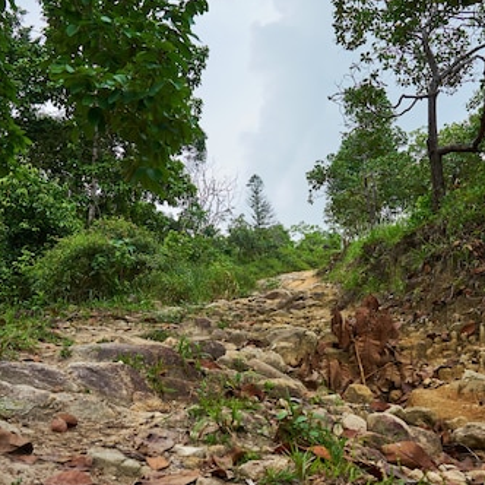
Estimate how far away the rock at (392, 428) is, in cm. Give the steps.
Opposite edges: (366, 417), (412, 438)
Actual size ≈ 22.6 cm
Size in the image = √((412 - 366)² + (438 - 417)²) = 51 px
Focal length ≈ 470 px
Depth = focal length · actual size / size in the image = 470 · 22.6 / 51 = 208.3 cm
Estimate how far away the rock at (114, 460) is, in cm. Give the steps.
Opposite edges: (87, 453), (142, 468)
Actual size ≈ 17.7 cm
Size in the image = √((142 - 87)² + (468 - 453)²) = 57 px
Depth = focal length · actual size / size in the image = 470 · 17.7 / 57 = 145.9 cm
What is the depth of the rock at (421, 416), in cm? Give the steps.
Opposite edges: (400, 412), (437, 421)
Actual size ≈ 20.5 cm
Size in the image = √((437 - 400)² + (421 - 412)²) = 38 px
Depth = focal length · actual size / size in the image = 470 · 20.5 / 38 = 253.6 cm
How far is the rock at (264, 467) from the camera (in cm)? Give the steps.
Opposite edges: (239, 474), (289, 459)
Actual size ≈ 16.7 cm
Size in the image = √((289 - 239)² + (474 - 459)²) = 52 px
Depth = focal length · actual size / size in the image = 470 · 16.7 / 52 = 150.9 cm
